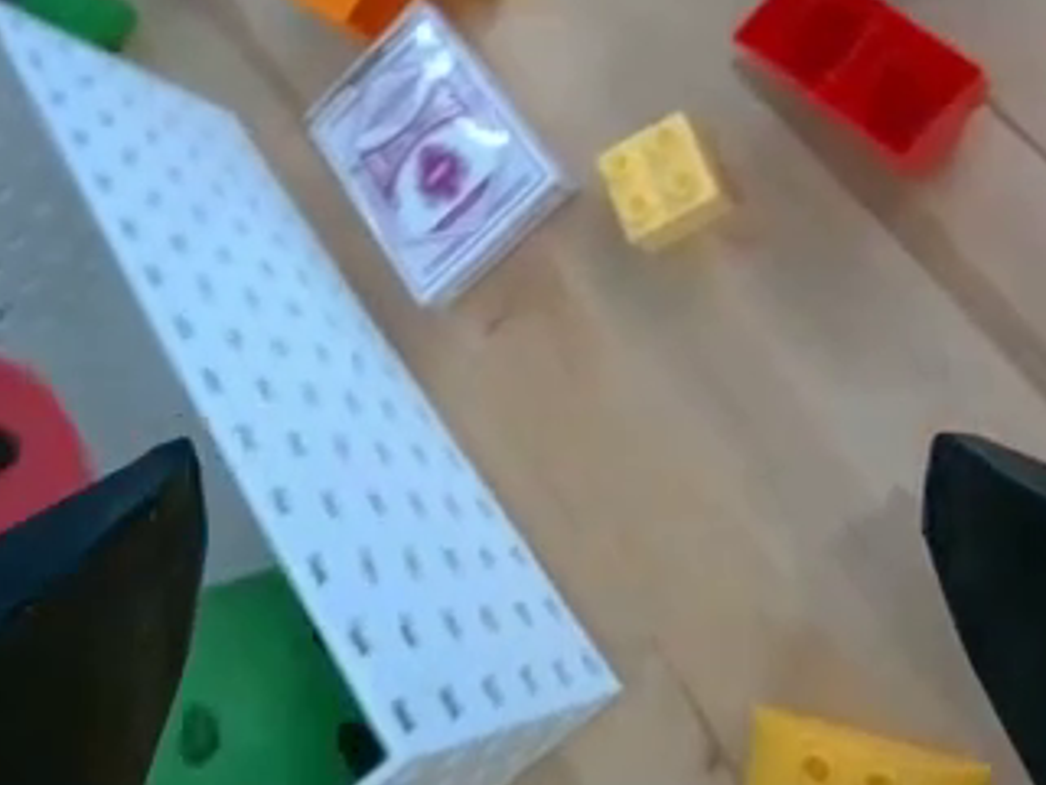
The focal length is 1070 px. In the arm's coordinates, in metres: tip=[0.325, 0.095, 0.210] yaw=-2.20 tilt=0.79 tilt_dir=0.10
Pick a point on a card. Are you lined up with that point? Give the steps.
Card: at (435, 164)
Where the gripper would land if lowered straight down: (975, 521)
Gap right in the image ~ -0.162 m
Gap up in the image ~ 0.124 m
Image right, in the arm's axes = (cos(yaw), sin(yaw)) = (cos(-2.20), sin(-2.20)) = (-0.589, -0.808)
Image up, in the arm's axes = (-sin(yaw), cos(yaw)) = (0.808, -0.589)
Move = gap right * image right + gap up * image up = -0.162 * (-0.589, -0.808) + 0.124 * (0.808, -0.589) = (0.196, 0.058) m
New position = tip + move = (0.325, 0.095) + (0.196, 0.058) = (0.521, 0.153) m
Length of the move = sqrt(0.196**2 + 0.058**2) = 0.204 m
Lined up (within 0.02 m)? 0.204 >= 0.02, so no
